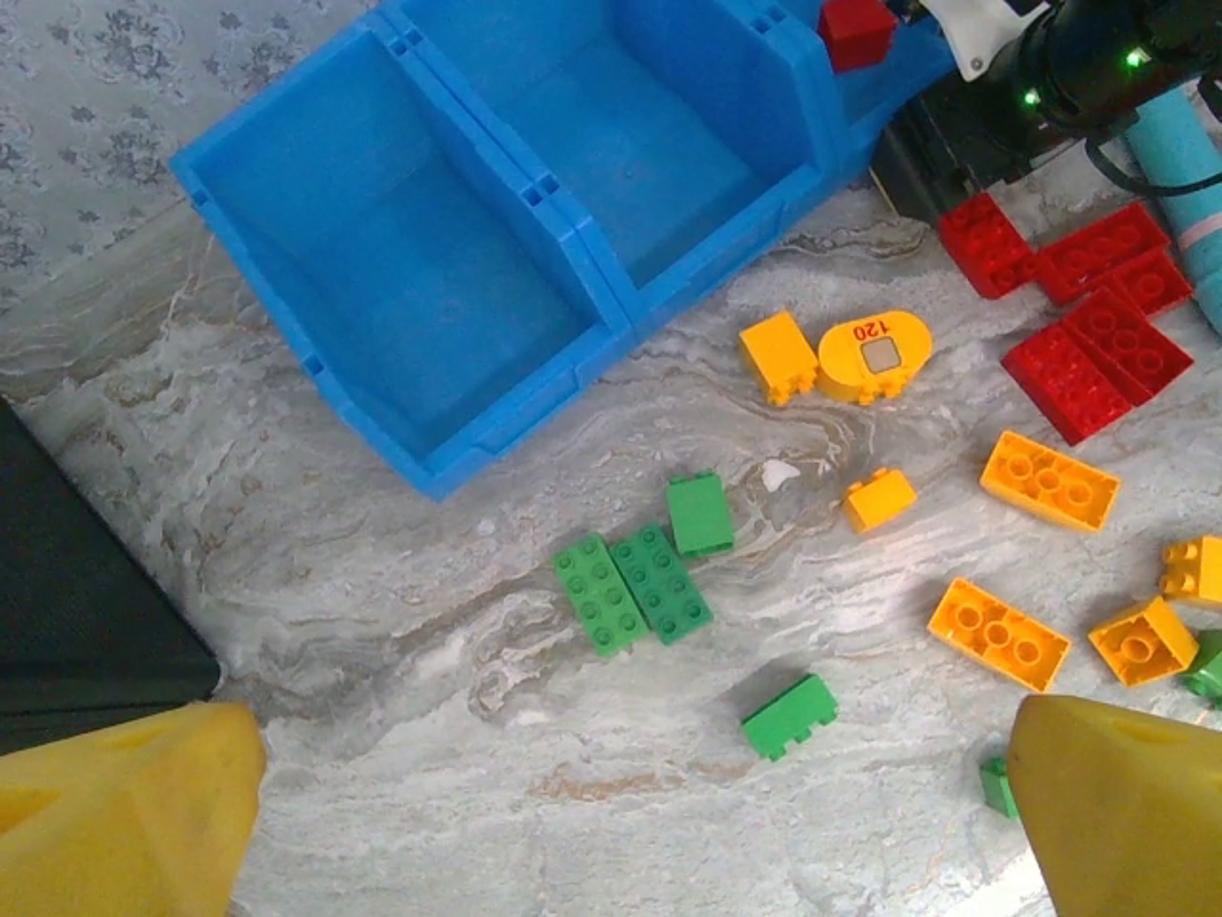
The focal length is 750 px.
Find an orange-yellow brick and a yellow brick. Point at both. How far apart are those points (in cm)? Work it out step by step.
Orange-yellow brick: at (974, 619), depth ≈ 39.4 cm
Yellow brick: at (1028, 476), depth ≈ 40.6 cm
Gap across the image ≈ 8.3 cm
Depth gap = 40.6 − 39.4 = 1.2 cm
Total distance = √(gap across the image² + depth gap²) = √(8.3² + 1.2²) = 8.4 cm
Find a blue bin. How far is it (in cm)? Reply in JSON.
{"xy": [652, 123], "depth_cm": 51.6}
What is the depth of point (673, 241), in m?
0.491
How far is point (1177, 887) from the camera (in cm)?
6.6
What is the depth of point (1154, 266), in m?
0.423
